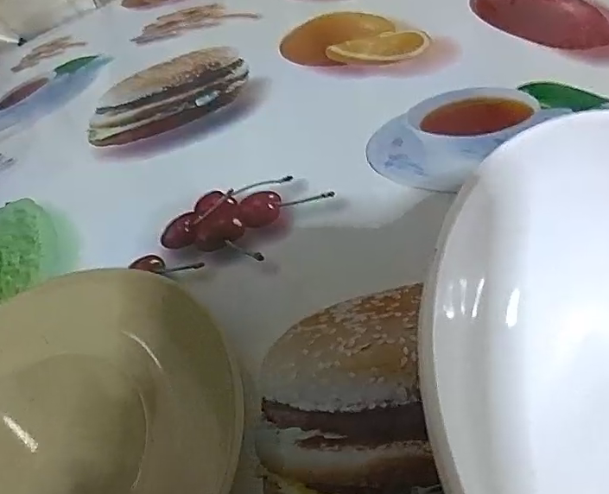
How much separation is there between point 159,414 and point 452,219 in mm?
101

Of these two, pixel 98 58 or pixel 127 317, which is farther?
pixel 98 58

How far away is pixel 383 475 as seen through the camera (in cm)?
13.2

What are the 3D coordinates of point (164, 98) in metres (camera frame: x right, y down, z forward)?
(-0.071, -0.084, 0.278)

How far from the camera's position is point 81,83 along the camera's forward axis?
32.7 centimetres

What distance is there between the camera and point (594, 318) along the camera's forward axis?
0.102 meters

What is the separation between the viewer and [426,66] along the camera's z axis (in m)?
0.247

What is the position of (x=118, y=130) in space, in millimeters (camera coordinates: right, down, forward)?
(-95, -66, 270)

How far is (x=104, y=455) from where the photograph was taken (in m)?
0.141

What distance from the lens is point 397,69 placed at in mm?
249

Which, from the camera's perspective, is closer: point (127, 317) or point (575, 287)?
point (575, 287)

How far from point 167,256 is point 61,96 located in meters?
0.195

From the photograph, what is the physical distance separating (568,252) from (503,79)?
16.4 centimetres

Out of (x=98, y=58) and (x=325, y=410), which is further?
(x=98, y=58)

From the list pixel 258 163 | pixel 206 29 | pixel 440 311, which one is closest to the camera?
pixel 440 311

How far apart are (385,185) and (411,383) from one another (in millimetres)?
80

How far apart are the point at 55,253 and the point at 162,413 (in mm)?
113

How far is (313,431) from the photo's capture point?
0.144 meters

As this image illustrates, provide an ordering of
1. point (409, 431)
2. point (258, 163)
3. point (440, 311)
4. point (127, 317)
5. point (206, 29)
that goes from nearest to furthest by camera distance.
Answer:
1. point (440, 311)
2. point (409, 431)
3. point (127, 317)
4. point (258, 163)
5. point (206, 29)

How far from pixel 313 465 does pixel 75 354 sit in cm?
8.8

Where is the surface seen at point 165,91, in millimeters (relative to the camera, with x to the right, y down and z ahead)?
(-72, -90, 283)

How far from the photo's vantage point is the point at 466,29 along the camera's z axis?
0.864 feet

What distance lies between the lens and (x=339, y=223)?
0.630 feet
